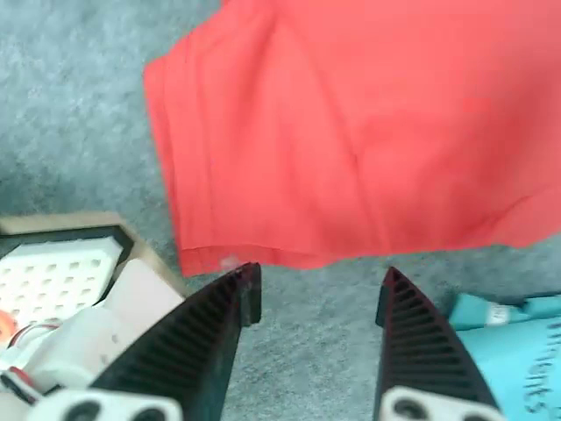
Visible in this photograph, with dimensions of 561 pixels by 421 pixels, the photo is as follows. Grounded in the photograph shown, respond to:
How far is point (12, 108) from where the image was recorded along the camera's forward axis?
0.600 feet

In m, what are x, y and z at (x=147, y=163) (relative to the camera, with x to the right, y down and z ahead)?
(-0.071, -0.024, 0.198)

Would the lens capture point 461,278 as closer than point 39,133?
No

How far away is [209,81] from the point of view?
0.186 metres

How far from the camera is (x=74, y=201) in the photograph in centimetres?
20.2

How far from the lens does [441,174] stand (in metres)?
0.215

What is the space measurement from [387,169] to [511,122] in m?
0.068

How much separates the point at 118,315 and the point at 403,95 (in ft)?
0.563

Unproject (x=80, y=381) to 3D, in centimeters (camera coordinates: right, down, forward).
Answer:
(-8.0, 6.5, 15.1)

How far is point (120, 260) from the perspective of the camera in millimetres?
214

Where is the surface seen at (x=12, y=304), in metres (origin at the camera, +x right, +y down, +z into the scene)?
(-0.140, 0.048, 0.200)

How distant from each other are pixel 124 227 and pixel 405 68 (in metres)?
0.166

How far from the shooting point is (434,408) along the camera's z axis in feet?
0.238

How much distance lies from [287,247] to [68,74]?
136 mm

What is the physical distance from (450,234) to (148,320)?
0.168 m

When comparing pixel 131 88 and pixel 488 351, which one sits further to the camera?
pixel 488 351

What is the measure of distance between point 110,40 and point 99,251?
100 mm

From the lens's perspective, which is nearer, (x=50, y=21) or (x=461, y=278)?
(x=50, y=21)

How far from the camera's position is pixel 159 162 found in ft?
0.652

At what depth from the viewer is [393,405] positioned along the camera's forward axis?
7.4cm

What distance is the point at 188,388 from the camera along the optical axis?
0.081 metres
